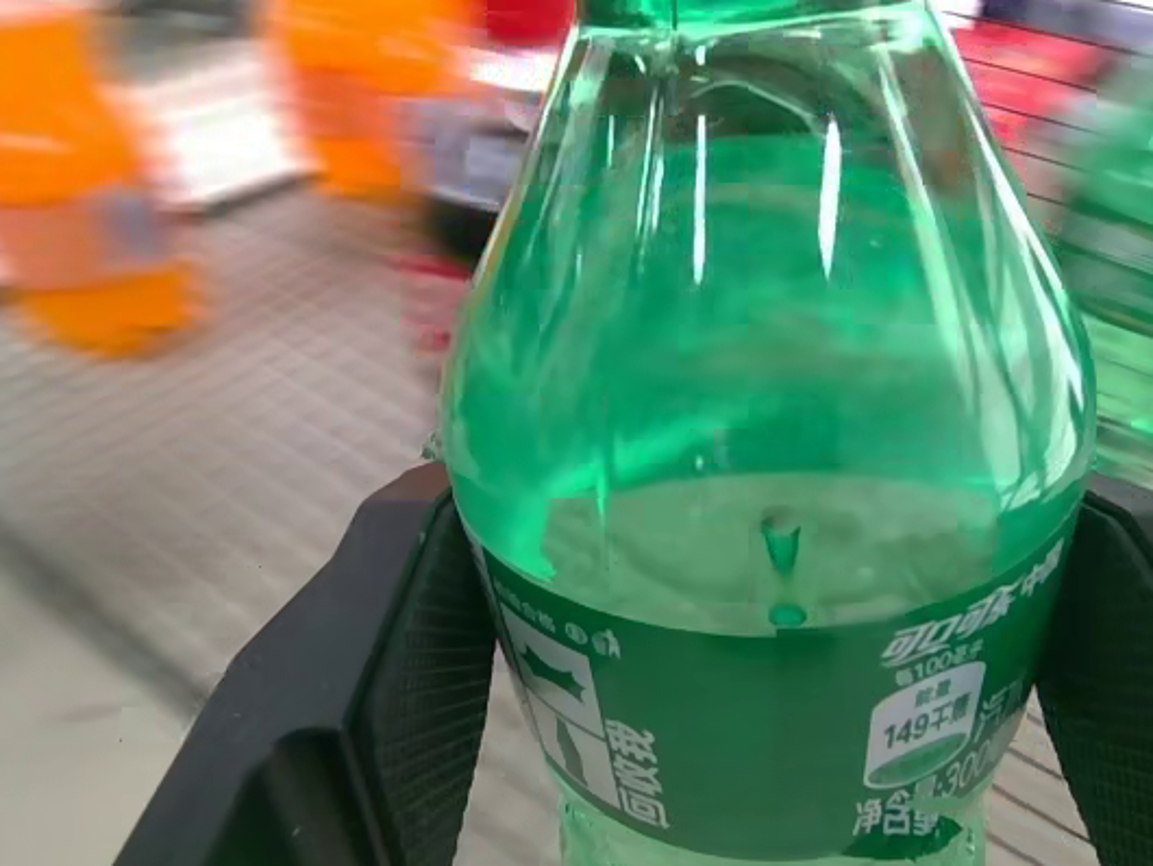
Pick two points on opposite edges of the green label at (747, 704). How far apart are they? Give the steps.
True size ≈ 4.6 cm
Opposite edges: (527, 711), (1027, 696)
Apparent size = √((1027 - 527)² + (711 - 696)²) = 500 px
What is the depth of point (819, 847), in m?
0.078
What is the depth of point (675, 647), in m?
0.064
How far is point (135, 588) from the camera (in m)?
0.242
